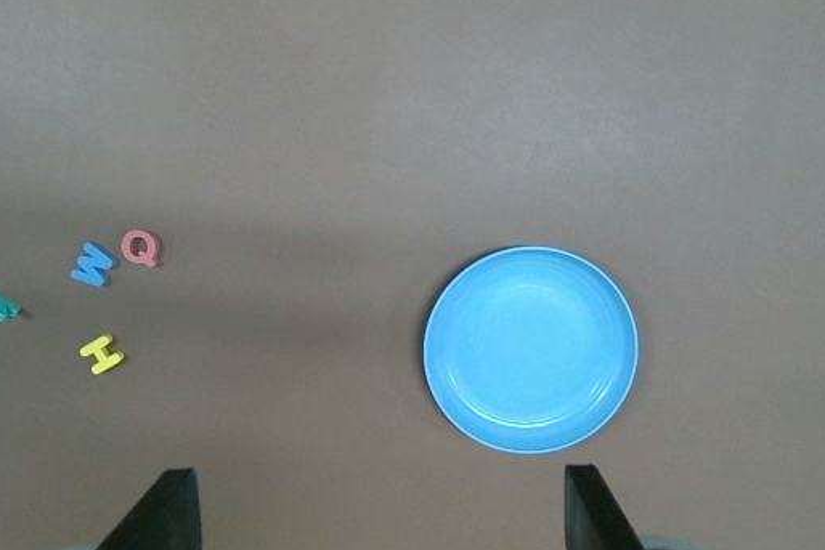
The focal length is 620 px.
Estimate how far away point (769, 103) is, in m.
0.56
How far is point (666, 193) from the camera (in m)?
0.57
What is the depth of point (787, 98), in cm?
56.0
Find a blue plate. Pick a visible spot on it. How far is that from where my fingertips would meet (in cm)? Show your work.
Where the fingertips would meet: pixel (383, 475), depth ~ 16.4 cm
Blue plate: pixel (533, 334), depth ~ 58.8 cm
Ahead = object depth - fingertip depth = 58.8 - 16.4 = 42.4 cm
Right of the fingertips ~ 11.4 cm
Down from the fingertips ~ 2.1 cm
Distance = sqrt(ahead**2 + right**2 + down**2) = sqrt(42.4**2 + 11.4**2 + 2.1**2) = 44.0 cm
